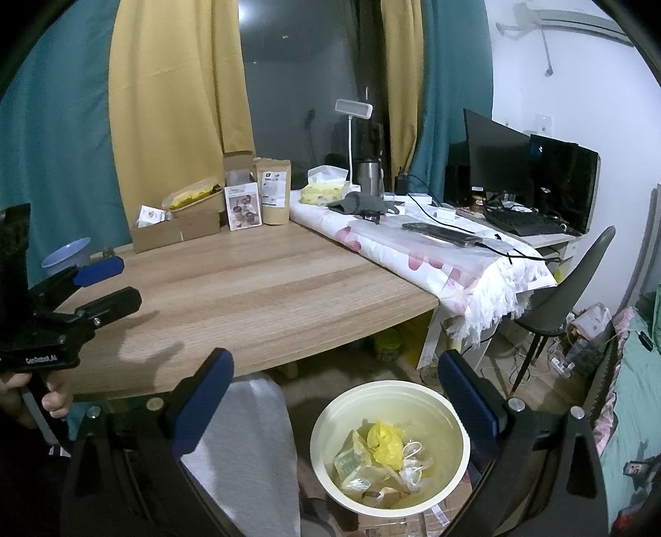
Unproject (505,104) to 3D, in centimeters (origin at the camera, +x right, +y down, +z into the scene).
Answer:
(111.5, -111.9, 107.0)

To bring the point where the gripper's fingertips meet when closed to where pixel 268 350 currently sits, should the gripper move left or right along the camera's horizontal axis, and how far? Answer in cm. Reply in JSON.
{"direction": "left", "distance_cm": 7.8}

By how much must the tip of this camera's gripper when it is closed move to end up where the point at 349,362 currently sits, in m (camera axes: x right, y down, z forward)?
(0.071, 0.380, 1.046)

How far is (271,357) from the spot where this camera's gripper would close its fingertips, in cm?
16.7

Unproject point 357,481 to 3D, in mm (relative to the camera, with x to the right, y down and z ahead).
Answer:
(37, 329, 306)

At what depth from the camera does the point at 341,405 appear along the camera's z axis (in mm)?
367

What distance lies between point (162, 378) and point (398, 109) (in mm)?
1003

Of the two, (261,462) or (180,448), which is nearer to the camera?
(180,448)

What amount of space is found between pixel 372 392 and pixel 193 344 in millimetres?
289

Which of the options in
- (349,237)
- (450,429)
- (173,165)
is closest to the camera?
(450,429)

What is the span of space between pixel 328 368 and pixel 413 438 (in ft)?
2.58

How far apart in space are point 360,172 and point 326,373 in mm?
871

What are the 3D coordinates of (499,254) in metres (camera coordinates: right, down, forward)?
(0.284, -0.037, 0.367)

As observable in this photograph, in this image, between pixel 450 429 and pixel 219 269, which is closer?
pixel 450 429

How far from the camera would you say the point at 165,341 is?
27.5cm

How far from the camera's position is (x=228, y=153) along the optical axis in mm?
629

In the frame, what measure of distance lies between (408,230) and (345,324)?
27.1cm

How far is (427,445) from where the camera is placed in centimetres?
35.8

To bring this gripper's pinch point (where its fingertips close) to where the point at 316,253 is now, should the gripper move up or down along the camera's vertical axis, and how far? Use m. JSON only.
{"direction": "up", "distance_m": 0.084}

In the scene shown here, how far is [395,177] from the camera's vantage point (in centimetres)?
87.3

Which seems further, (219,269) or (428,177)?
(428,177)

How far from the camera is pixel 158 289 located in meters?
0.39

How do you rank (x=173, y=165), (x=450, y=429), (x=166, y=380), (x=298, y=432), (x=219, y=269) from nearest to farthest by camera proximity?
(x=166, y=380), (x=450, y=429), (x=219, y=269), (x=173, y=165), (x=298, y=432)

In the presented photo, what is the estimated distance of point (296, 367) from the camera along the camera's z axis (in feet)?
3.56

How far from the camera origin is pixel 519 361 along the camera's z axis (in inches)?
42.10

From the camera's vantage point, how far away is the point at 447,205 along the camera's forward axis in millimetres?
942

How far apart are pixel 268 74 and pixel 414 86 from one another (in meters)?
0.54
